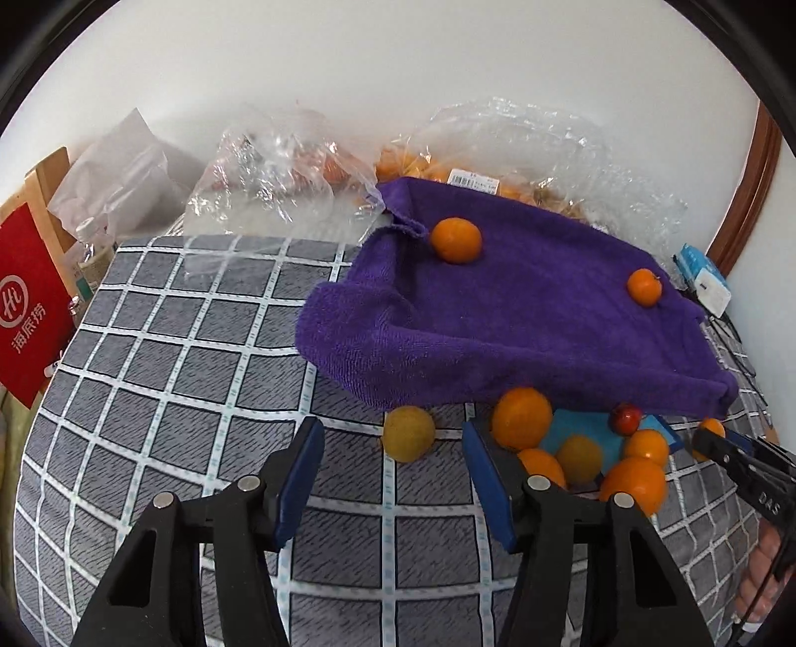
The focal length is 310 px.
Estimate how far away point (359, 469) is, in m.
0.130
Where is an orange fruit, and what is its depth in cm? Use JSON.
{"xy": [523, 412], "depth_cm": 13.2}
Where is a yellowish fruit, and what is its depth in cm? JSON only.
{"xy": [407, 439], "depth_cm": 12.7}
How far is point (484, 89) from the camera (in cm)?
29.3
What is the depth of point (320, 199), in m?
0.236
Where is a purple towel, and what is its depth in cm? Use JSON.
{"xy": [543, 313], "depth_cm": 21.0}
